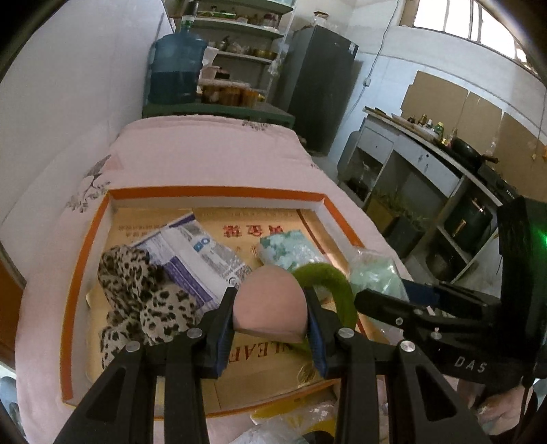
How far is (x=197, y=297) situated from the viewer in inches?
5.54

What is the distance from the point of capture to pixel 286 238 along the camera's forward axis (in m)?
0.204

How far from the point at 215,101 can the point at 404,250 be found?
1.362 meters

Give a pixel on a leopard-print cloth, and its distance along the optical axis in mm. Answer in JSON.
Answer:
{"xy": [136, 290], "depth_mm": 115}

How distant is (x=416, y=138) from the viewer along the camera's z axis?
87.1 cm

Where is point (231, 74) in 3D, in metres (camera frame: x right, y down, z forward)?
(-0.413, -1.686, 1.645)

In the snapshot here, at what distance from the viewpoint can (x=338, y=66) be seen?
154.7cm

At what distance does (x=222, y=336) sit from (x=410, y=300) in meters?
0.160

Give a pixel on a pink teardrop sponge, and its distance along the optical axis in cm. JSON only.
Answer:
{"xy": [268, 309], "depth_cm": 8.7}

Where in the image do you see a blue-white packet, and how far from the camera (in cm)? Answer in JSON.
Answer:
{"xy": [194, 252], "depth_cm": 16.9}

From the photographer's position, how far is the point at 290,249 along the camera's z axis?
7.56 inches

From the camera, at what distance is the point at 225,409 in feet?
0.352

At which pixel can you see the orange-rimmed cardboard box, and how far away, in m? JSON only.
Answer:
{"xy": [218, 191], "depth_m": 0.244}

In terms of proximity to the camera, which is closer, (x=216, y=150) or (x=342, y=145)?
(x=216, y=150)

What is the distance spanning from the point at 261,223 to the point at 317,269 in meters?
0.123

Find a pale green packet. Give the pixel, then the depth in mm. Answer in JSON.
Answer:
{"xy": [287, 247], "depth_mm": 194}

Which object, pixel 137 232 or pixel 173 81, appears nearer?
pixel 137 232

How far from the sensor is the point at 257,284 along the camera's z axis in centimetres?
9.7

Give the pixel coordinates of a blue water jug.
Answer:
[176,68]

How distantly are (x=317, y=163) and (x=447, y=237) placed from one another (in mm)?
1567

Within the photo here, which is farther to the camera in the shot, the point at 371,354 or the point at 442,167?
the point at 442,167

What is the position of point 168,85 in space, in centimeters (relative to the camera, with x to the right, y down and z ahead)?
(-50.5, -75.0, 72.5)

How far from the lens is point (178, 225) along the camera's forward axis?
19.3cm
